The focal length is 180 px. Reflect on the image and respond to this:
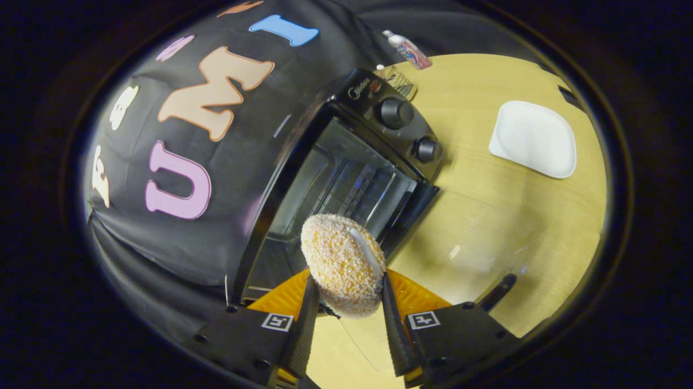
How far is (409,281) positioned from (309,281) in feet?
0.23

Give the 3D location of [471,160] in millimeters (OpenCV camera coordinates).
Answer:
(180, -59, 210)

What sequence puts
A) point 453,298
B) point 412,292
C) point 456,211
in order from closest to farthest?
point 412,292
point 453,298
point 456,211

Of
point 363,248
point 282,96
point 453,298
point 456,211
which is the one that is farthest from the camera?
point 282,96

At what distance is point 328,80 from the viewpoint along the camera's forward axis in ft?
1.74

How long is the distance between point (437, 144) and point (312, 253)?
18.4 centimetres

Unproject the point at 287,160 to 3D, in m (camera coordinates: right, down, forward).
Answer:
(-0.044, -0.029, 0.128)

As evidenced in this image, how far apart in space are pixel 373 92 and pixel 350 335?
0.40 metres

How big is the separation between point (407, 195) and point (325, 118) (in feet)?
0.52

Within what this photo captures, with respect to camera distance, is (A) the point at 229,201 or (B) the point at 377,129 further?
(A) the point at 229,201

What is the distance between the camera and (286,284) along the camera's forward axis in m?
0.10

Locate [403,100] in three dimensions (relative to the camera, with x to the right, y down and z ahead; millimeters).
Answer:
(53, -104, 143)

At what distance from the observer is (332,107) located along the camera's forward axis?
129 mm

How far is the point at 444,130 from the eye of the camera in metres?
0.26

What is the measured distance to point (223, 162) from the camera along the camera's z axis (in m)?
0.49

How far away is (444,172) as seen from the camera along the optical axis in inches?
9.38

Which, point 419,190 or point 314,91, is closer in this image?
point 419,190

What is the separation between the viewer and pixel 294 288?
0.329 feet

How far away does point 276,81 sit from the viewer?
0.45 metres

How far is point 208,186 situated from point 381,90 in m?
0.62

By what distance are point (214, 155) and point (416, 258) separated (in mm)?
635

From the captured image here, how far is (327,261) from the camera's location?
0.11 m

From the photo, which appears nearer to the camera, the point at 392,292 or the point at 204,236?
the point at 392,292
